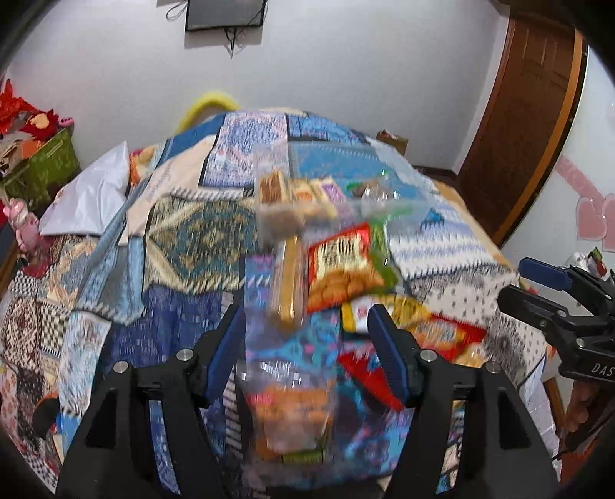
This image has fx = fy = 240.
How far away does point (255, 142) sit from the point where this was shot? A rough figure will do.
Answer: Maybe 48 cm.
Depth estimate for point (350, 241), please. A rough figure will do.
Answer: I'd estimate 26 cm.
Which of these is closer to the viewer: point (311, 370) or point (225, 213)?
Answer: Point (311, 370) is in front.
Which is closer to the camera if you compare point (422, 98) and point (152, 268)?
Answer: Point (152, 268) is closer to the camera.
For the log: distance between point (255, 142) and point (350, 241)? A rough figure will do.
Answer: ~35 cm
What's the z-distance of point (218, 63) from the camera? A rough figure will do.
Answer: I'd say 91 cm.
